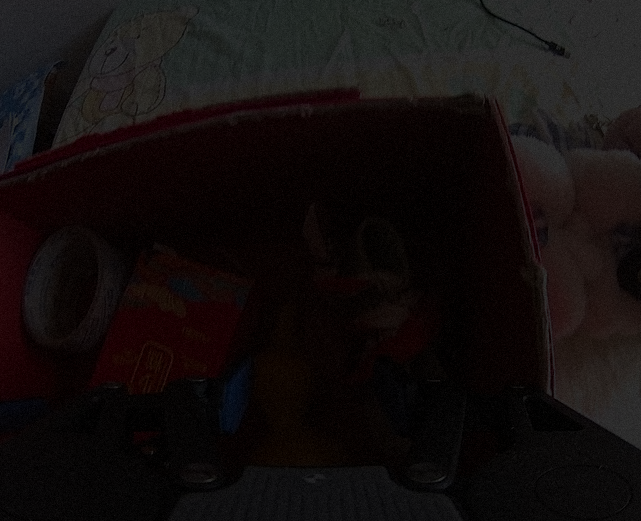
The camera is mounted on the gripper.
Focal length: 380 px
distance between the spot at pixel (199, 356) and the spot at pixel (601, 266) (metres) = 0.221
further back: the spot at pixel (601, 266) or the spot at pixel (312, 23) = spot at pixel (312, 23)
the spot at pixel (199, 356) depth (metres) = 0.182
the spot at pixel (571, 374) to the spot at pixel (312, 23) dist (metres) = 0.373
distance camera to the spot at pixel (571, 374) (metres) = 0.189
